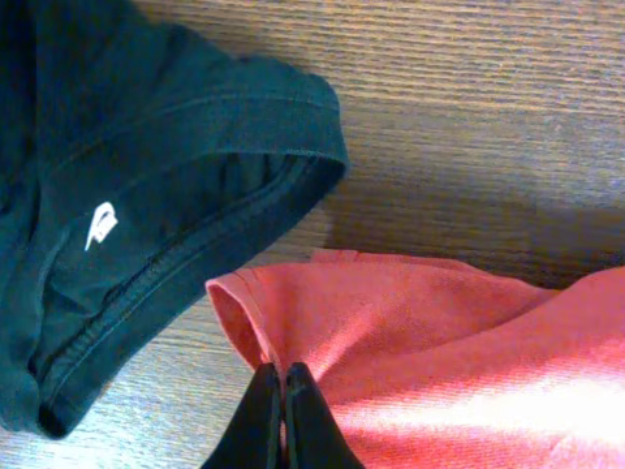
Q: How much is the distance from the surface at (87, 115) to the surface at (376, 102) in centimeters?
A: 9.7 cm.
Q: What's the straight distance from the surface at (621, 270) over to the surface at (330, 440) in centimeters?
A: 14.4 cm.
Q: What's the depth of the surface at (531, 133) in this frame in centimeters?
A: 15.4 cm.
